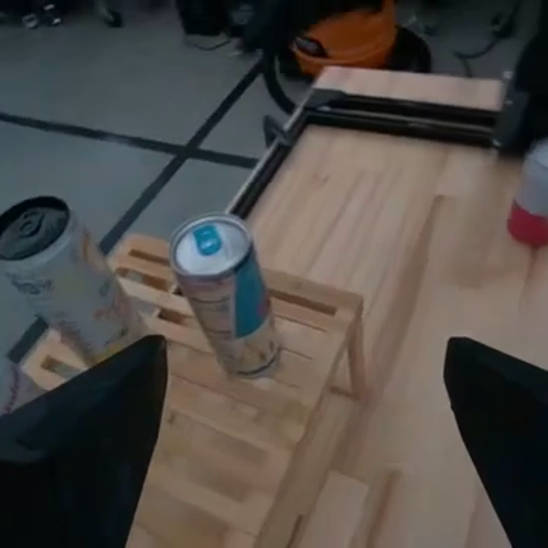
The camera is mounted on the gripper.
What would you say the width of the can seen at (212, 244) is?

Roughly 5 centimetres.

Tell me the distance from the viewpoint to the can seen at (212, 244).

Roughly 30 centimetres from the viewpoint.

